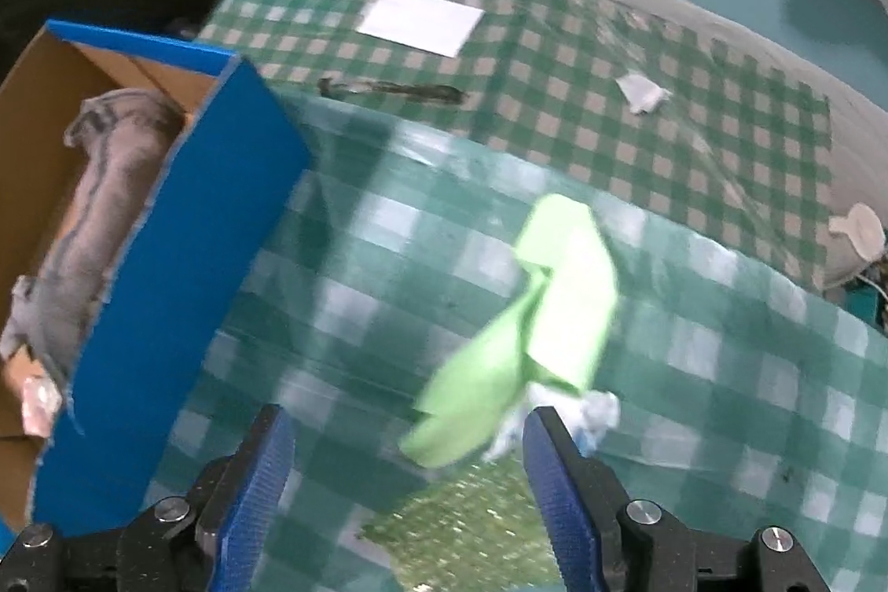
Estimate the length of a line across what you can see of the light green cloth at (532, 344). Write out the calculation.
Physical size ≈ 13.7 cm
Edge pixels: (467, 453), (599, 234)
Apparent size = √((599 - 467)² + (453 - 234)²) = 256 px
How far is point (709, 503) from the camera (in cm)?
23.1
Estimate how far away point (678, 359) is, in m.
0.253
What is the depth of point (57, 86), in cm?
29.0
